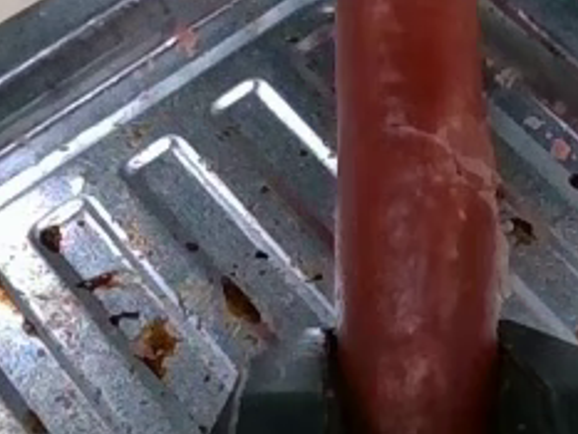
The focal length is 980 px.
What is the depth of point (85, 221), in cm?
11.1
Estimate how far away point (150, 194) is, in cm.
11.1
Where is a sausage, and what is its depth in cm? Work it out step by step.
Position in the image: (417, 303)
Edge pixels: (338, 338), (496, 333)
Span in the image = √((496 - 338)² + (338 - 333)²) = 158 px
Actual span ≈ 1.4 cm
Depth = focal length × actual span / span in the image = 980 × 1.4 / 158 = 8.7 cm
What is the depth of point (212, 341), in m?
0.104
